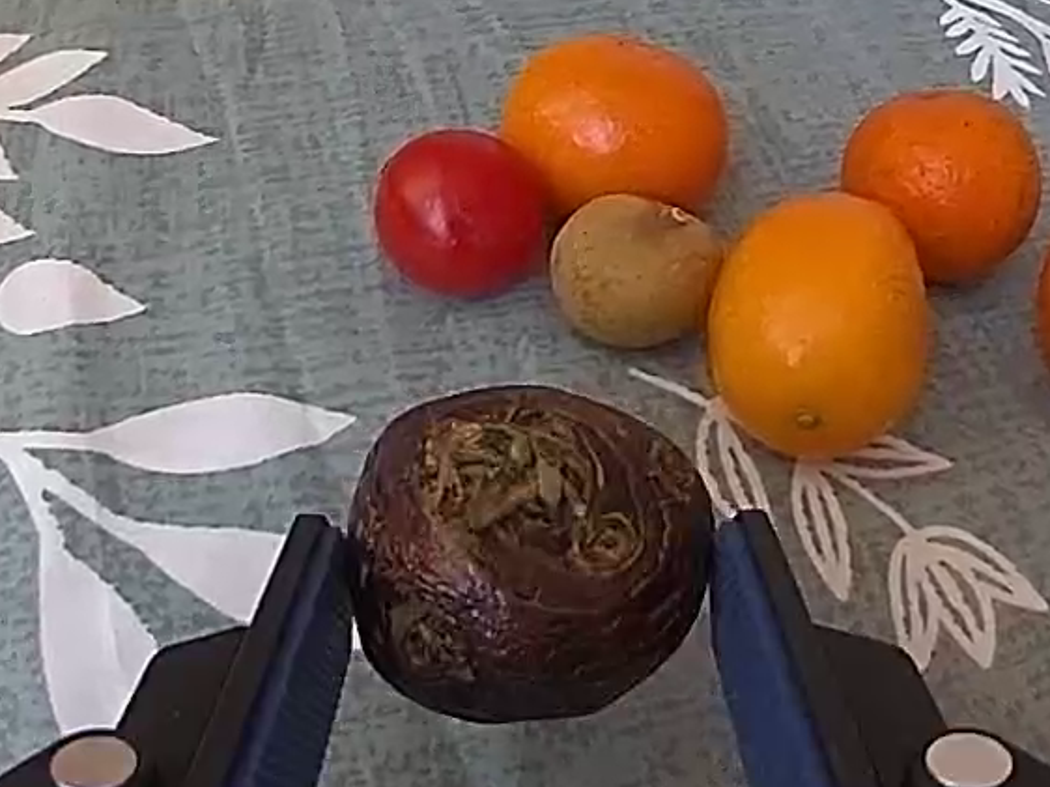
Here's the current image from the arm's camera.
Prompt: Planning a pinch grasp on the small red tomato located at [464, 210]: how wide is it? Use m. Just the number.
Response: 0.030

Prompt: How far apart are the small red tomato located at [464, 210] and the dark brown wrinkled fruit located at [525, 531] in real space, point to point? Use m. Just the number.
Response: 0.088

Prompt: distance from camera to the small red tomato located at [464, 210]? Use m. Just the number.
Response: 0.193

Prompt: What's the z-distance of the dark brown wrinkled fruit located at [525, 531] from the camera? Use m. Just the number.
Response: 0.113

